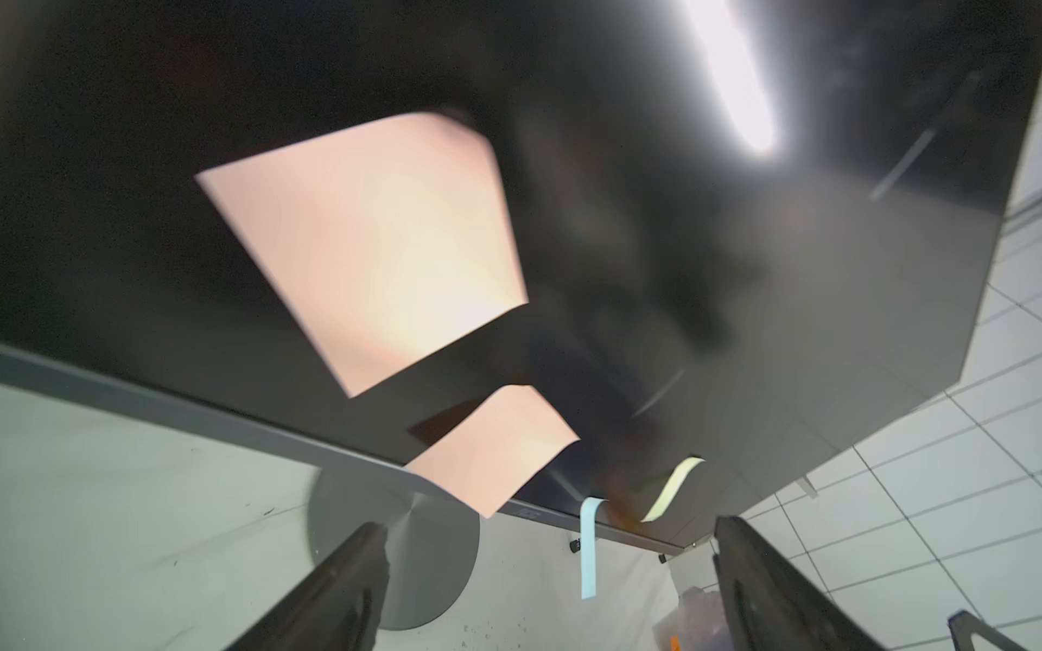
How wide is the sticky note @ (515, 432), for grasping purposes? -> That'd be about 77 millimeters.
